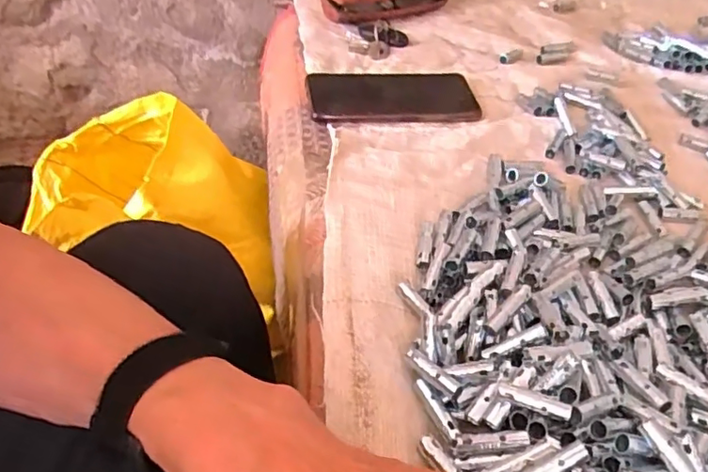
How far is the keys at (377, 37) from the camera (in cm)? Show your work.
Opposite edges: (349, 46), (409, 37)
True size: about 6.8 cm
Size in pixels = sqrt((409 - 349)^2 + (46 - 37)^2) = 61 px
Focal length: about 570 px
Distance from the camera = focal length * true size / size in pixels = 570 * 6.8 / 61 = 63.5 cm
